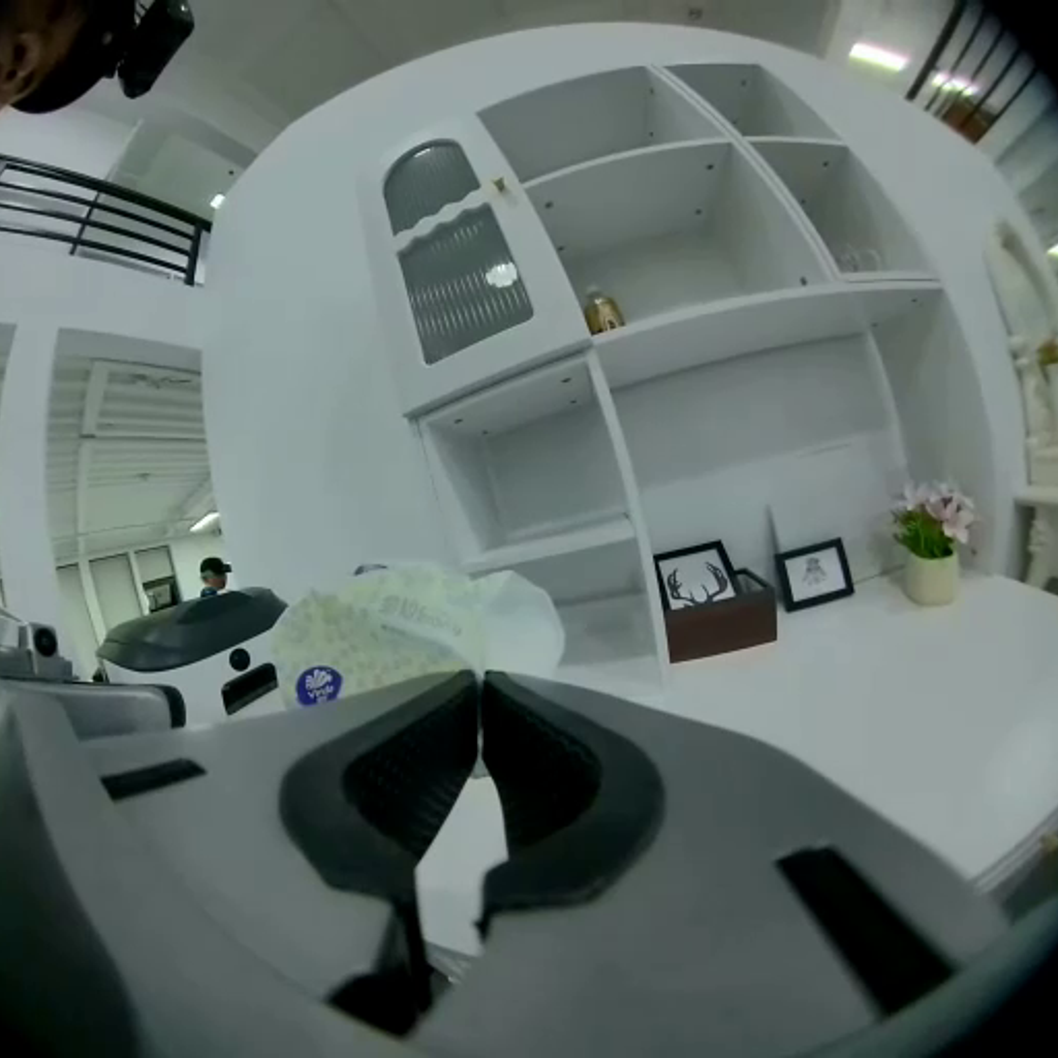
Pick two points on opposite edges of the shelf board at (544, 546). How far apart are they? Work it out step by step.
True span ≈ 24.7 cm
Opposite edges: (466, 565), (631, 526)
Span in pixels = √((631 - 466)² + (565 - 526)²) = 170 px
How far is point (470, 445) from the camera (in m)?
0.618
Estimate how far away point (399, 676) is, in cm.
13.3
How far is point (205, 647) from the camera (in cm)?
52.6
